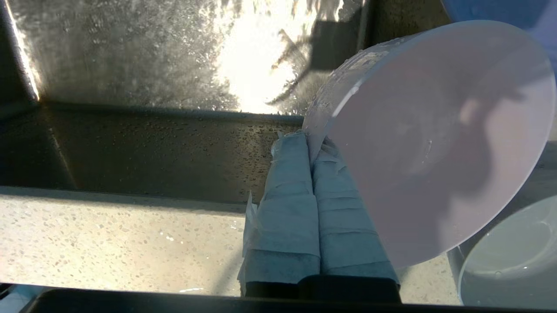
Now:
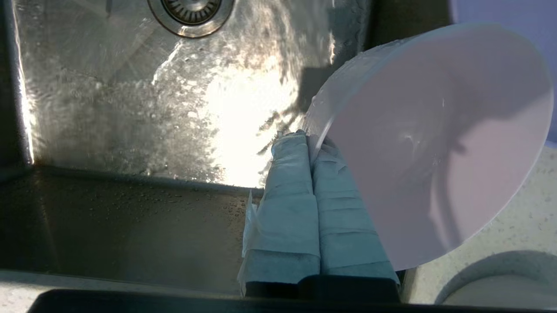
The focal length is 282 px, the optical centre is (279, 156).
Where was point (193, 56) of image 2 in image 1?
out of view
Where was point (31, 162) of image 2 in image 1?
[37, 99]
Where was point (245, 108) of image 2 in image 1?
[248, 26]
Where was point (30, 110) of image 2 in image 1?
[25, 42]
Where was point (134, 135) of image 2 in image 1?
[134, 63]
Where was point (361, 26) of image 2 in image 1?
out of view
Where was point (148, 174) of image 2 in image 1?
[153, 105]
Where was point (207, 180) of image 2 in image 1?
[213, 108]
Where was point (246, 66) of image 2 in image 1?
out of view
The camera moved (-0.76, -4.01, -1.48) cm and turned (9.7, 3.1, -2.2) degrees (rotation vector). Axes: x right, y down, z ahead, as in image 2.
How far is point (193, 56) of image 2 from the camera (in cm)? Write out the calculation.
In image 1: out of view, so can't triangulate
Depth by eye: about 39.1 cm
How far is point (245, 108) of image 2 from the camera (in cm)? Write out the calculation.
In image 1: (248, 26)
Lens distortion: small
With the camera's turn undone = (248, 26) rotated by (-9.7, -3.1, 2.2) degrees = (239, 78)
Disparity in y = 78 - 108 = -30 px
Pixels from centre = 78 - 156 = -78 px
Depth = (focal length * move down - pixels from centre * move ahead) / disparity = (282 * (-4.01) - (-78) * (-1.48)) / (-30) = (-1130.82 - 115.44) / (-30) = -1246.26 / (-30) = 41.5 cm
